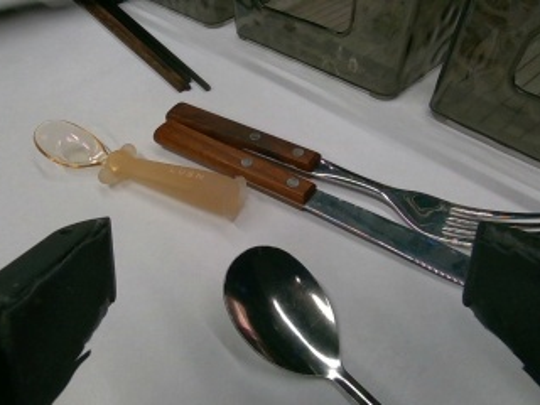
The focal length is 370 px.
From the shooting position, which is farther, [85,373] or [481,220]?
[481,220]

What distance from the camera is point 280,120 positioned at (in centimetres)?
22.1

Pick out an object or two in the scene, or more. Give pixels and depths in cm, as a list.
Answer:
- steel spoon (282, 318): 12.8 cm

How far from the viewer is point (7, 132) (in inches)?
9.04

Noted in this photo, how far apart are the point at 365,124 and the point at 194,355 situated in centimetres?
15.4

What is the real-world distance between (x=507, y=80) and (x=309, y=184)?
0.106m

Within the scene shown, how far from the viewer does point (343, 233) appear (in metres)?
0.166

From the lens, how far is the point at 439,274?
149 millimetres

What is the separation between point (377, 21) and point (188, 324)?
18.6 centimetres

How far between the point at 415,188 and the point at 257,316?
0.104m

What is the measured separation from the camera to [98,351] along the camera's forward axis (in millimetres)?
135

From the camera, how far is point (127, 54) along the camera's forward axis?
29.0 cm

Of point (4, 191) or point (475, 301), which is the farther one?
point (4, 191)

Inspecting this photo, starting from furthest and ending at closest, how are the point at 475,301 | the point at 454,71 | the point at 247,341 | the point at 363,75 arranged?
the point at 363,75
the point at 454,71
the point at 247,341
the point at 475,301

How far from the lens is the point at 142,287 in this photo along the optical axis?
0.152 m

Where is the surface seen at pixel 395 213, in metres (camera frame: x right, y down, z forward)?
(0.058, 0.005, 0.173)

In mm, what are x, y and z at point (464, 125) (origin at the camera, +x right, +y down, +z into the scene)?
(106, -42, 205)

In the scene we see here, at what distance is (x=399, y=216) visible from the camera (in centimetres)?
17.1
